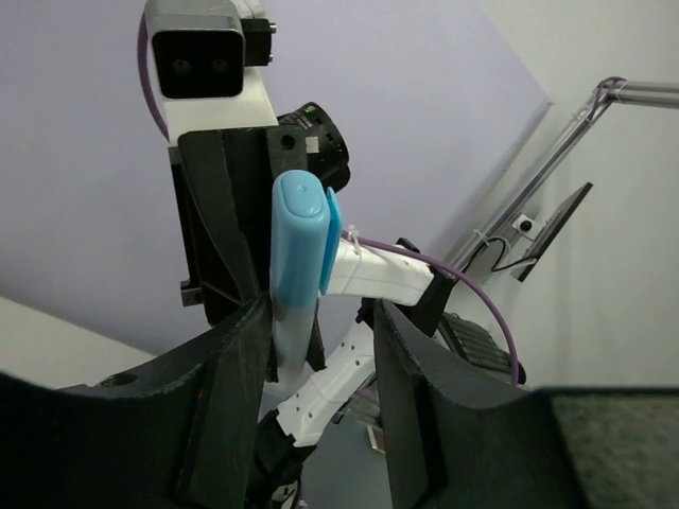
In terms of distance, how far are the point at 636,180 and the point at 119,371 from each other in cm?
127.9

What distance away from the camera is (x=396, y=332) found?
0.349 ft

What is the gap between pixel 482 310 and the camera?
1.114 metres

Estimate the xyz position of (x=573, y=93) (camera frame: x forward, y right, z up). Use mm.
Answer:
(900, 516, 358)

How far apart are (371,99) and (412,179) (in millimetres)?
184

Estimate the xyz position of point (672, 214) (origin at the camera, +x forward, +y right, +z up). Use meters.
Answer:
(1.169, 0.952, 0.121)

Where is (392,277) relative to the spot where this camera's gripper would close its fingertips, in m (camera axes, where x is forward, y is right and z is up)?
(0.311, 0.066, -0.004)

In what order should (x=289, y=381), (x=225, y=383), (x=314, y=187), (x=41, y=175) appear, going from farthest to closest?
(x=41, y=175)
(x=289, y=381)
(x=314, y=187)
(x=225, y=383)

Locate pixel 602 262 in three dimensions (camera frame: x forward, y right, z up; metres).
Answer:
(1.184, 0.760, -0.015)

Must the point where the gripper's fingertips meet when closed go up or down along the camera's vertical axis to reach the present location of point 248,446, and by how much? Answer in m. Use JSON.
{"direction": "down", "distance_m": 0.035}

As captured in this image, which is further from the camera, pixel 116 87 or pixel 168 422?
pixel 116 87

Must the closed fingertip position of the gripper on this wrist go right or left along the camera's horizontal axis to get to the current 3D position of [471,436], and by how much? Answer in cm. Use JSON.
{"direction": "right", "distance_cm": 2.1}

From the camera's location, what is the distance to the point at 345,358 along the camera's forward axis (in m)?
0.568

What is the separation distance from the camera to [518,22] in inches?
31.24

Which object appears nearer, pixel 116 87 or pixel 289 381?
pixel 289 381

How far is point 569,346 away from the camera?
130.7 centimetres

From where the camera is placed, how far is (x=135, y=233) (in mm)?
716

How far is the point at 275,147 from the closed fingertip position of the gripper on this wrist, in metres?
0.096

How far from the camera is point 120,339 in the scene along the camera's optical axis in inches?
30.44

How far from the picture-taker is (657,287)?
129.3 cm

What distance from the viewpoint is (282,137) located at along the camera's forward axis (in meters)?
0.210

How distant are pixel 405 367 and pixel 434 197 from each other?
83.4 centimetres

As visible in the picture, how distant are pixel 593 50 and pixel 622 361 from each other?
41.71 inches

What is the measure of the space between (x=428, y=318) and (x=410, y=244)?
0.098 m

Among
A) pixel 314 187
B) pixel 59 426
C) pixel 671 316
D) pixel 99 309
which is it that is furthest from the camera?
pixel 671 316

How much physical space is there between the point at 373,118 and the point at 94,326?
639mm

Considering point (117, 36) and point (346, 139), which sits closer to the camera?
point (117, 36)
